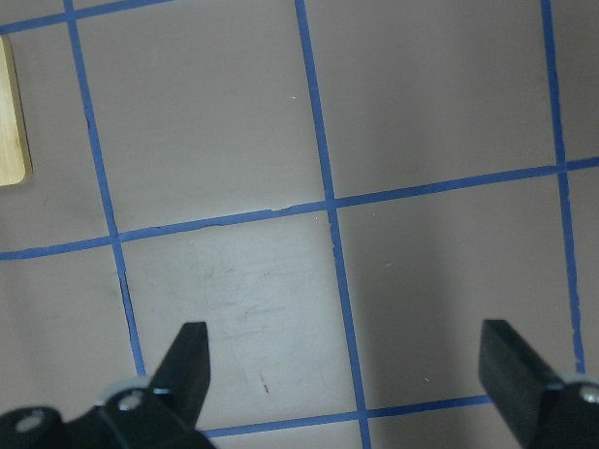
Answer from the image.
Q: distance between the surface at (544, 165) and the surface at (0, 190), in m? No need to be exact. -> 0.58m
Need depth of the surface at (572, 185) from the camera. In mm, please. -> 460mm
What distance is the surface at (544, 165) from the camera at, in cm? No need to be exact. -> 46cm
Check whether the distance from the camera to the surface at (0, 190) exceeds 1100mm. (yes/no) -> no
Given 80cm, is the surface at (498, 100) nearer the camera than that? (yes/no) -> yes
